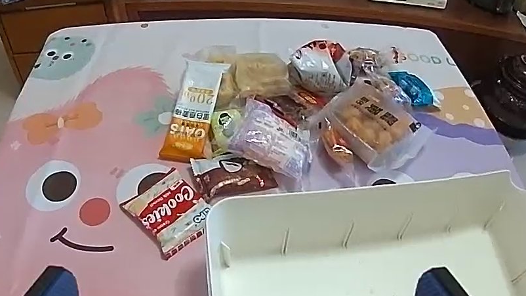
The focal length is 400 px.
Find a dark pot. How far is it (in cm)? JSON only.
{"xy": [523, 100], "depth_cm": 122.3}
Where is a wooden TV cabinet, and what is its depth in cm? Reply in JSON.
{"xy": [283, 0], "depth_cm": 128.3}
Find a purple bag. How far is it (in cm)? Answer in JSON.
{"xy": [269, 139], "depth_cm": 41.2}
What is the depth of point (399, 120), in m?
0.425
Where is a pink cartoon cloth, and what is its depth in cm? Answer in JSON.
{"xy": [88, 185], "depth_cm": 40.8}
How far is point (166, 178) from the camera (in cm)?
41.3
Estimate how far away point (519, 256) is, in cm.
33.4
